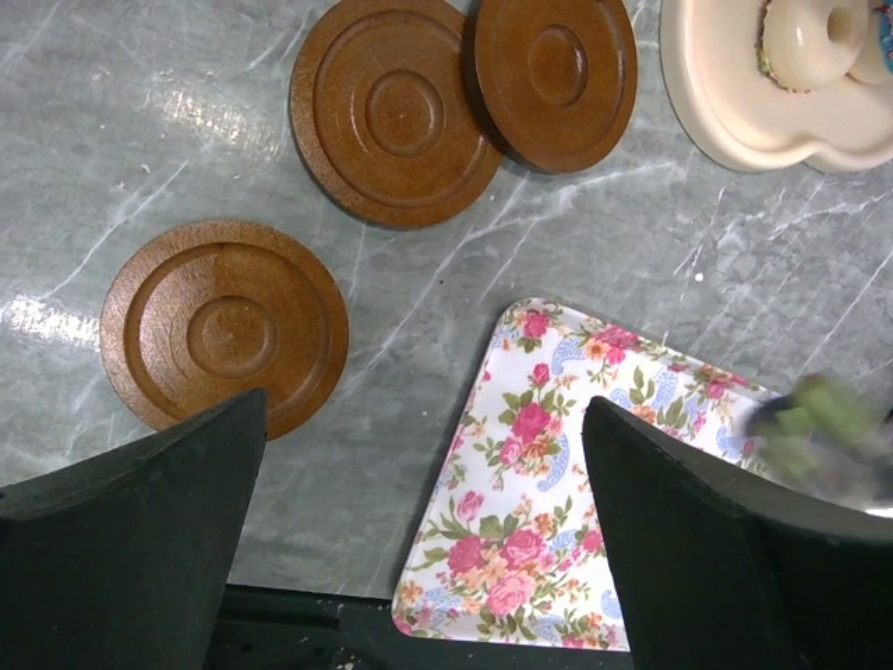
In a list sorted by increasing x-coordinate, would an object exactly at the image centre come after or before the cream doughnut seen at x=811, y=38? before
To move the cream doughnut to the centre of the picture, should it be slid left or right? left
